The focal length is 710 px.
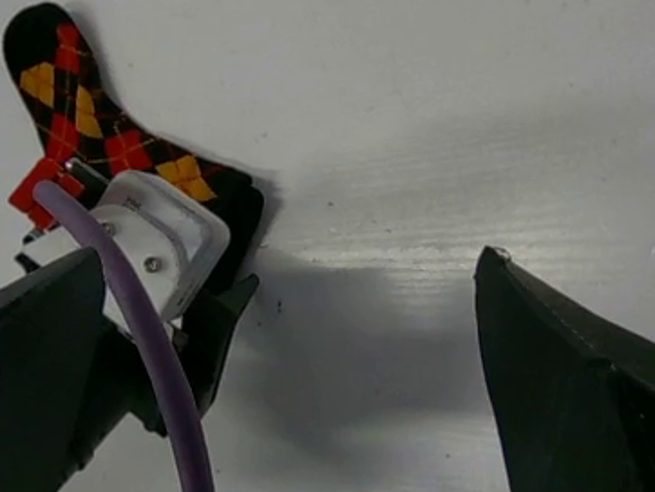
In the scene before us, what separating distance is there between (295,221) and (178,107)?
0.133 metres

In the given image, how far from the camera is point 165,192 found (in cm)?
24.4

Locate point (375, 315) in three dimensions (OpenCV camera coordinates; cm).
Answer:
(2.4, 3.4, 36.4)

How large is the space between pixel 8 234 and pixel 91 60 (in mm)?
154

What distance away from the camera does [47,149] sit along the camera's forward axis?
0.526 meters

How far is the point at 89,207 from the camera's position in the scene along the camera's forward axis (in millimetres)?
246

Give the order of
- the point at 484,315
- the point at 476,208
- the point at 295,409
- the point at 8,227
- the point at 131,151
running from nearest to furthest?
the point at 484,315, the point at 476,208, the point at 295,409, the point at 131,151, the point at 8,227

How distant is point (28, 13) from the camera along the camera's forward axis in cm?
54.3

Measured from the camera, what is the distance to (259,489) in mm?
388

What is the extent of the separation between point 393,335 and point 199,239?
5.68 inches

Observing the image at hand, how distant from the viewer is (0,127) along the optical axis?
0.586 meters

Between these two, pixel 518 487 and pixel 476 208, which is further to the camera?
pixel 476 208

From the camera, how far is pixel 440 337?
0.342 m

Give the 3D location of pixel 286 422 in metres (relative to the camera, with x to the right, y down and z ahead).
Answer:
(-0.022, 0.092, 0.384)

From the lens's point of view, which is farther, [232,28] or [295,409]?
[232,28]

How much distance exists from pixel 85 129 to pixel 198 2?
0.120m

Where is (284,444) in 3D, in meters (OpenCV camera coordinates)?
(-0.023, 0.103, 0.383)

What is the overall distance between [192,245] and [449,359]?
0.495ft

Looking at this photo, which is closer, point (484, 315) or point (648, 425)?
point (648, 425)

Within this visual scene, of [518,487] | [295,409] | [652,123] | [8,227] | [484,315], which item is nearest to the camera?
[518,487]

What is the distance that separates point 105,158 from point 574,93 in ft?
1.031

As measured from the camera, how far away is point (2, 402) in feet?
0.338

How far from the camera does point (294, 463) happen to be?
379 mm
